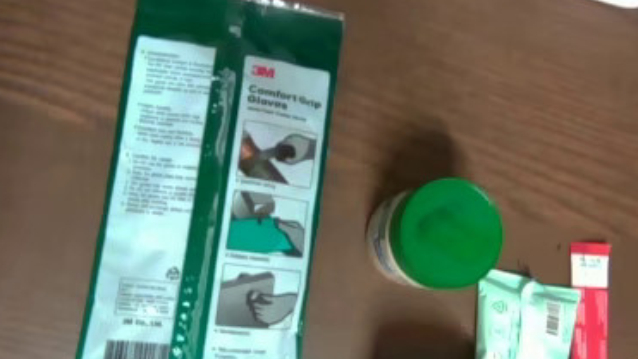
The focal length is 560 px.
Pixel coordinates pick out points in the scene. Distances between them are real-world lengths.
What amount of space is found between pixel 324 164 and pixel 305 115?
36mm

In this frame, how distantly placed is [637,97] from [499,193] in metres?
0.160

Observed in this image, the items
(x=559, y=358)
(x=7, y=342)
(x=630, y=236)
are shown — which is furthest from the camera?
(x=630, y=236)

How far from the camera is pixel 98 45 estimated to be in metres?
0.391

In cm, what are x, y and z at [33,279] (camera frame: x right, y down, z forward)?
(-17.5, 6.2, 36.4)

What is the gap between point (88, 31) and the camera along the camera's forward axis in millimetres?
391

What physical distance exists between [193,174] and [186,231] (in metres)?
0.037

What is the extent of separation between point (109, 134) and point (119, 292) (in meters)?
0.103

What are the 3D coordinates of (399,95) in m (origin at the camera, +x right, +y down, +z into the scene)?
(0.062, -0.063, 0.419)

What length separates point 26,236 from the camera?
0.367 m

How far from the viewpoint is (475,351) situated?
38.6 cm

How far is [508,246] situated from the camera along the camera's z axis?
1.361ft

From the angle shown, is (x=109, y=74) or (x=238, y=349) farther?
(x=109, y=74)

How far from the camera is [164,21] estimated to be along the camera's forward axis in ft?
1.280

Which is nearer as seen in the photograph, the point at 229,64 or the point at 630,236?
the point at 229,64

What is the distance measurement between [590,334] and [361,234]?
0.195 m

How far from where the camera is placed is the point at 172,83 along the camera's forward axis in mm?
383

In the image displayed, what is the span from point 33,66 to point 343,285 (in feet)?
0.816

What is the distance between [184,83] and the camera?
38.3 centimetres

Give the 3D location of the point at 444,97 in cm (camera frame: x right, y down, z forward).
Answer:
(9.7, -6.3, 42.5)

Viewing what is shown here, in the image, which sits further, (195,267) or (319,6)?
(319,6)

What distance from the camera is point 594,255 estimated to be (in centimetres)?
42.3

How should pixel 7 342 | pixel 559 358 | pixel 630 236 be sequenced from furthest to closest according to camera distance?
pixel 630 236 > pixel 559 358 > pixel 7 342
